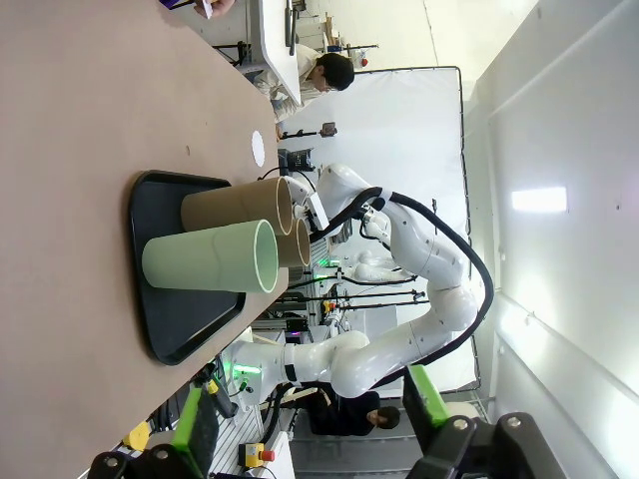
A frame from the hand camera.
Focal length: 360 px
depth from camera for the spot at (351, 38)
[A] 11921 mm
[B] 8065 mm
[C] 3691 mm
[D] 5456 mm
[C]
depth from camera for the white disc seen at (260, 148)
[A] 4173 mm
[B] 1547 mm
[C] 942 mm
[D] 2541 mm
[C]
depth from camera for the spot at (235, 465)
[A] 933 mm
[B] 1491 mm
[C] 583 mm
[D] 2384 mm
[A]
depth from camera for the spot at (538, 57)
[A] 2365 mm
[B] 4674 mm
[A]
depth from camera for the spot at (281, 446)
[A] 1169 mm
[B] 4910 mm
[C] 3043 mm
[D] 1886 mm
[A]
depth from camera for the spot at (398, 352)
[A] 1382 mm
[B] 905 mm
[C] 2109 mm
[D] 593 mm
[B]
